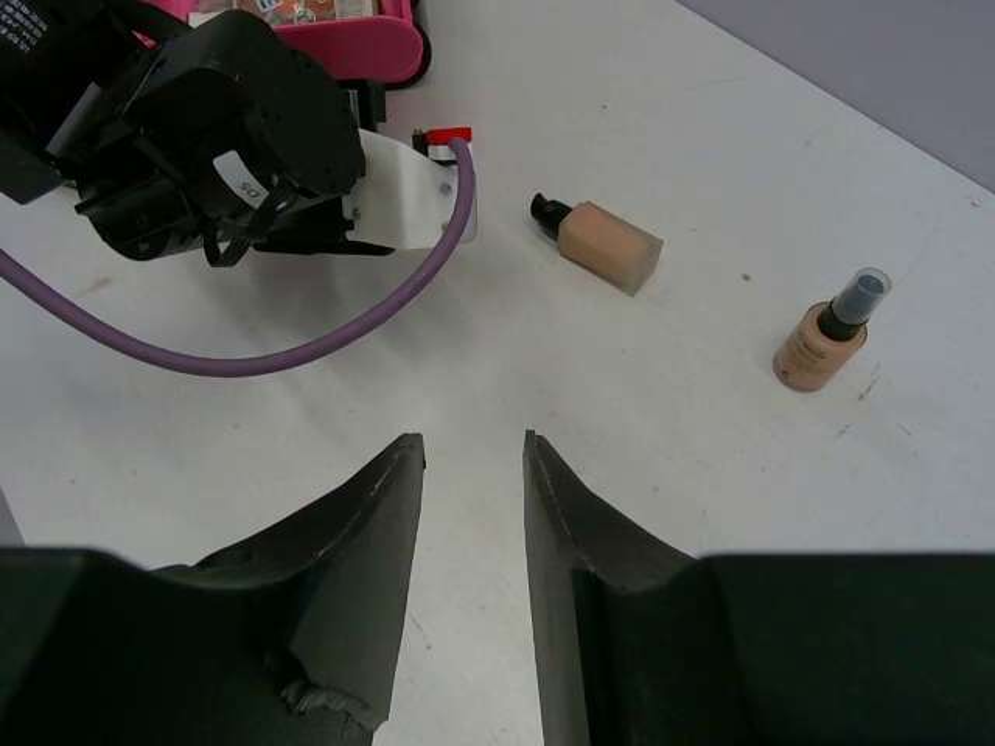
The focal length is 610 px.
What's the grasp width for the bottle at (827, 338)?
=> 3.5 centimetres or so.
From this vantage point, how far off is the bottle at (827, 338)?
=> I'd say 35.6 centimetres.
